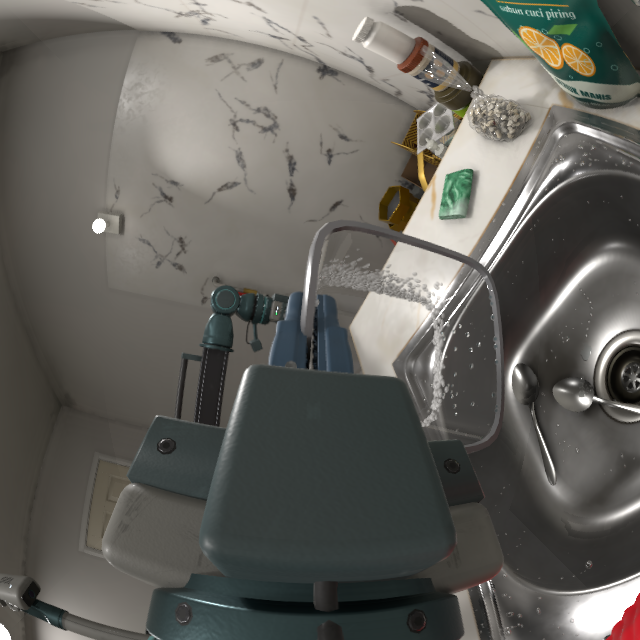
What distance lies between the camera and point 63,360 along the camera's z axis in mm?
1421

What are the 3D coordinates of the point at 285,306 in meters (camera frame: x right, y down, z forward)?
(-0.074, -0.029, 0.595)

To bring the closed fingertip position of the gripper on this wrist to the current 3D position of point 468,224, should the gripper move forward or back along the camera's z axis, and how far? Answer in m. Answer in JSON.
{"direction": "forward", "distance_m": 0.142}

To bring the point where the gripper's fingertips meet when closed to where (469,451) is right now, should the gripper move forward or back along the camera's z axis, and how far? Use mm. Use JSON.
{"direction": "back", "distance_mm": 39}

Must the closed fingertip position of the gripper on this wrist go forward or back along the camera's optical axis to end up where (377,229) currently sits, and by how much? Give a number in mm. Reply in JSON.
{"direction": "back", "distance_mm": 20}

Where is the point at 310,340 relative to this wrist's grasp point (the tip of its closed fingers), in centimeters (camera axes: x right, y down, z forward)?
(0.1, 1.7, -4.6)

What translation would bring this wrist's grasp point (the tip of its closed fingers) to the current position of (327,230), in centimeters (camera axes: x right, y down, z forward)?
(0.9, -3.8, -2.9)

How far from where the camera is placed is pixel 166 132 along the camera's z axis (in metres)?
0.776

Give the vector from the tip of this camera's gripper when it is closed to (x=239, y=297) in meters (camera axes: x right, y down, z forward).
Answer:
(-0.164, -0.039, 0.403)

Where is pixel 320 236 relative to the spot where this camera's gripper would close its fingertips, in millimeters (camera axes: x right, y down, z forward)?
(5, -34, -31)

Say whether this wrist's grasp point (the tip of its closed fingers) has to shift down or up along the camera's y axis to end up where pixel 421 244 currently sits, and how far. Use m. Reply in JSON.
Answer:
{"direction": "up", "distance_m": 0.037}

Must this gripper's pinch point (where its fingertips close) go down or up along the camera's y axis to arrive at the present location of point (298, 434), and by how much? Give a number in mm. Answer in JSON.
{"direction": "down", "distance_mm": 24}

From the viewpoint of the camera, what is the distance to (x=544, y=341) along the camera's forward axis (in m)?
0.292

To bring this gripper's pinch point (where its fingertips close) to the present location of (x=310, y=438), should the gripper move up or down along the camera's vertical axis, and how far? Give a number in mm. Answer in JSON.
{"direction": "down", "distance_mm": 25}

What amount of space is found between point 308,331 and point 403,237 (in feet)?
0.264

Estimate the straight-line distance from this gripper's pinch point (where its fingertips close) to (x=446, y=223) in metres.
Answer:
0.289

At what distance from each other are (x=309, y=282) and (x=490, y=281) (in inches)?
5.00

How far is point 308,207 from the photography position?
108.8 cm

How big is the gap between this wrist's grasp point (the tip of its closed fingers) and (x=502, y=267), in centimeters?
24.1

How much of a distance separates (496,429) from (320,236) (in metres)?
0.153
